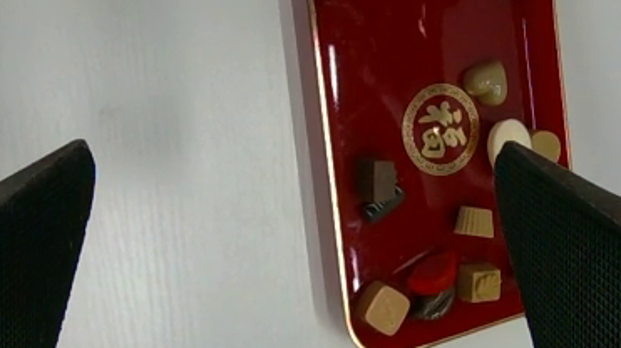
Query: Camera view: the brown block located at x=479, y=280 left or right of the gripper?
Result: Right
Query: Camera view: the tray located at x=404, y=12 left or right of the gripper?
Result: Right
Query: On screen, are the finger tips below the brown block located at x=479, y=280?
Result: No
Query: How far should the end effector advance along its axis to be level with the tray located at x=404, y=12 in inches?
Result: 7.7 in
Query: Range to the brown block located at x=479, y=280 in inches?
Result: 15.3 in
